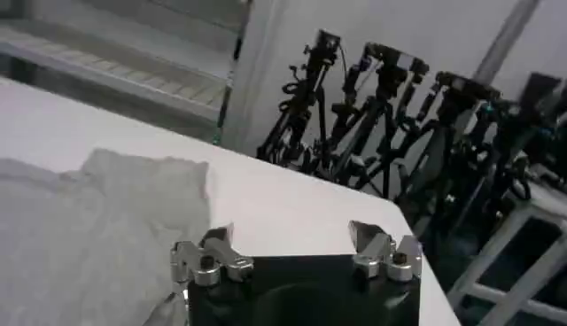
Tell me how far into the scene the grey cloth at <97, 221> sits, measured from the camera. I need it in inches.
13.2 in
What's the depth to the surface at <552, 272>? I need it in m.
0.956 m
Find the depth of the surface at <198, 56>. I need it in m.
1.233 m
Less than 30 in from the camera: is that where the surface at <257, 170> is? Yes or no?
yes
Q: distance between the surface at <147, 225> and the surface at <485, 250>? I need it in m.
1.368 m
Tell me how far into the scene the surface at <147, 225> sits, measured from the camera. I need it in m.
0.356 m
